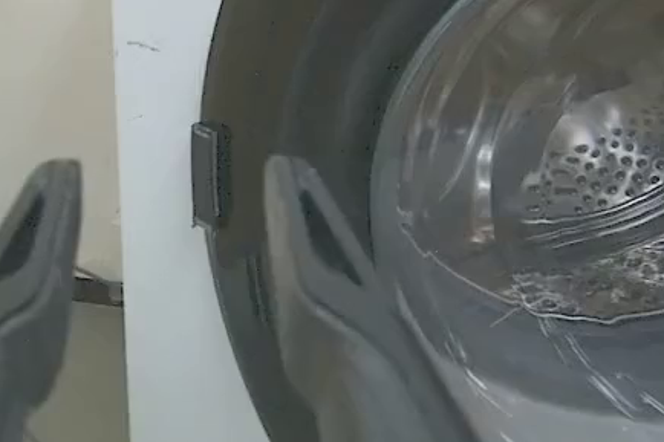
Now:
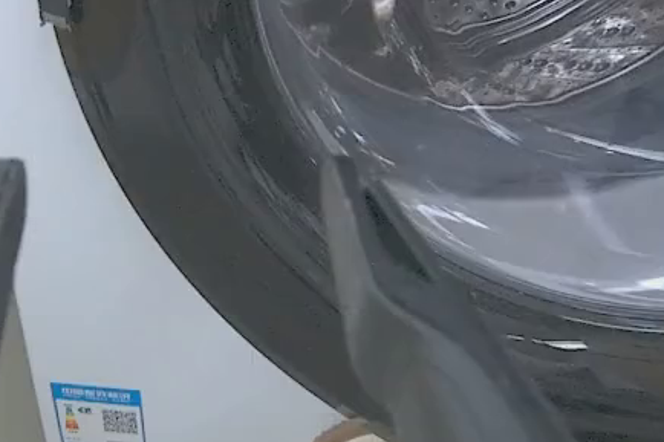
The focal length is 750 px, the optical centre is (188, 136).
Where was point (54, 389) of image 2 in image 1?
out of view
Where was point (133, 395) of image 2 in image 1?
out of view
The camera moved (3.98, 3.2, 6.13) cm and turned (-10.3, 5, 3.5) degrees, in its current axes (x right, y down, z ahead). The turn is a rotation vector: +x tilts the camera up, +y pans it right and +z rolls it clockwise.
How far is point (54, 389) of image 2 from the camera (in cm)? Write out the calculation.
In image 1: out of view, so can't triangulate
Depth ≈ 55.5 cm
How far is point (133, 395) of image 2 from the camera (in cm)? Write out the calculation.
In image 1: out of view, so can't triangulate
Depth ≈ 54.7 cm
